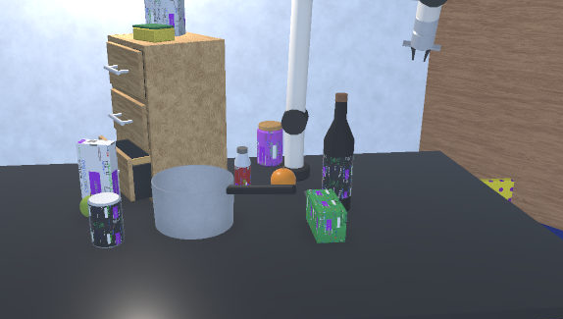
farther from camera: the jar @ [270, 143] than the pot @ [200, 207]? Yes.
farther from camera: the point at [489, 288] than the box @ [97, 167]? No.
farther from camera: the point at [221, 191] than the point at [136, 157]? No.
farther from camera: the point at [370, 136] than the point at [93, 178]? Yes.
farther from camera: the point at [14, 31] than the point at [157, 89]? Yes.
